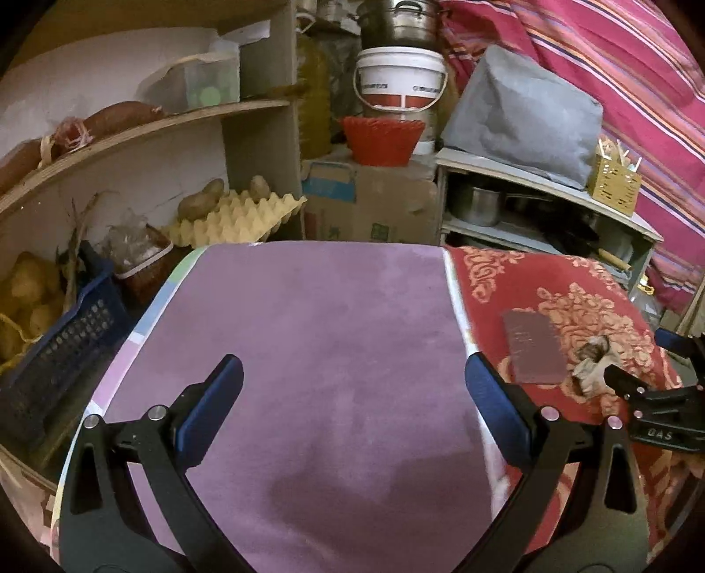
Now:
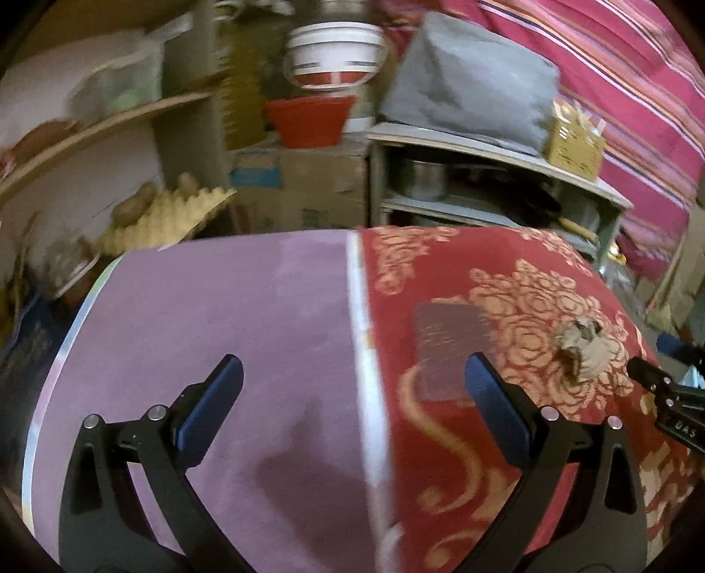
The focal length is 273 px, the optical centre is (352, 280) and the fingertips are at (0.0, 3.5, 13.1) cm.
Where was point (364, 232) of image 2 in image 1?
[452, 250]
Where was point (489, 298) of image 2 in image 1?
[552, 311]
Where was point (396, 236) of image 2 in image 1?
[479, 256]
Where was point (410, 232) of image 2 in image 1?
[489, 254]
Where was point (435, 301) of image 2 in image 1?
[515, 310]
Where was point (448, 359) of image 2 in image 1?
[532, 352]
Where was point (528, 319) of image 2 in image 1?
[580, 329]
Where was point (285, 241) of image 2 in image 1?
[386, 250]
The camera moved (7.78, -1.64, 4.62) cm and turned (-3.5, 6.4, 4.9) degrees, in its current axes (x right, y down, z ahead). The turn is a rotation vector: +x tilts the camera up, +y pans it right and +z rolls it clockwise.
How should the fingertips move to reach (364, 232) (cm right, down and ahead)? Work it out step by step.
Same point in image 1: (452, 250)
Lens distortion: too large to triangulate
Depth by eye ≈ 30.9 cm
Right of the camera = (x − centre x) × depth / focal length = (364 − 352) × 30.9 / 273 = 1.4 cm
Down from the camera = (y − centre y) × depth / focal length = (232 − 280) × 30.9 / 273 = -5.4 cm
From the fingertips = (right, down, depth) − fingertips = (1.4, -5.4, 30.9) − (0.0, 3.5, 13.1) = (1.4, -8.9, 17.8) cm
Between the fingers? no
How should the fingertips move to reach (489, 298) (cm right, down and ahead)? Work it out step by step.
Same point in image 1: (552, 311)
Lens distortion: too large to triangulate
Depth by eye ≈ 24.4 cm
Right of the camera ≈ 13.5 cm
Down from the camera ≈ 1.7 cm
From the fingertips = (right, down, depth) − fingertips = (13.5, 1.7, 24.4) − (0.0, 3.5, 13.1) = (13.5, -1.8, 11.3) cm
Between the fingers? no
